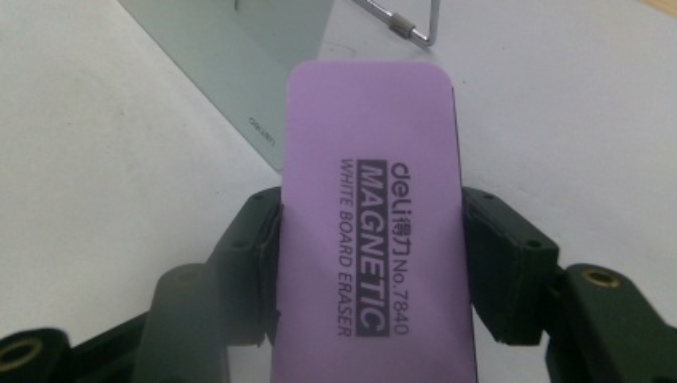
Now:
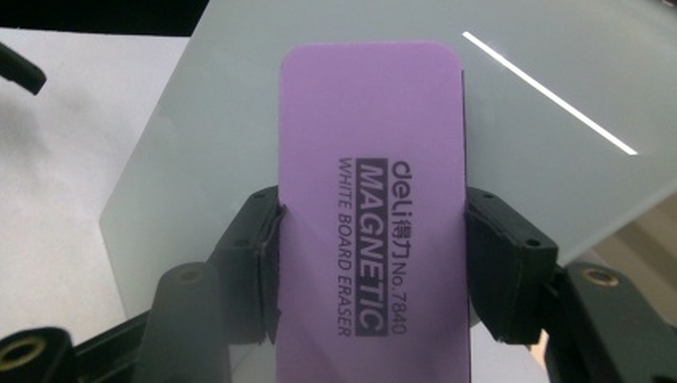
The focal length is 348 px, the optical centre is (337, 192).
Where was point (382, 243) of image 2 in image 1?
moved
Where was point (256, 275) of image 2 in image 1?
on the gripper
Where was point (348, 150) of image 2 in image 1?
moved
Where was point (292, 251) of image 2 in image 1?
moved
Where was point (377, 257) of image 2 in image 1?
moved
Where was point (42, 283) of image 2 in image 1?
[79, 45]
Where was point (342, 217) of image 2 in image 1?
moved
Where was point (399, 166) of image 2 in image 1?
moved
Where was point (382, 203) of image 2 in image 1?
moved
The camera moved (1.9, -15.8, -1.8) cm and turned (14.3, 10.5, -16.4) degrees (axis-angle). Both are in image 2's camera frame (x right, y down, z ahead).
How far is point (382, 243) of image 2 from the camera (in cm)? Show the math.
Same point in image 1: it moved, so can't triangulate
Estimated depth ≈ 8.9 cm
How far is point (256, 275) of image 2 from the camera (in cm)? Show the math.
Same point in image 1: it moves with the camera, so can't triangulate
Estimated depth ≈ 7.3 cm
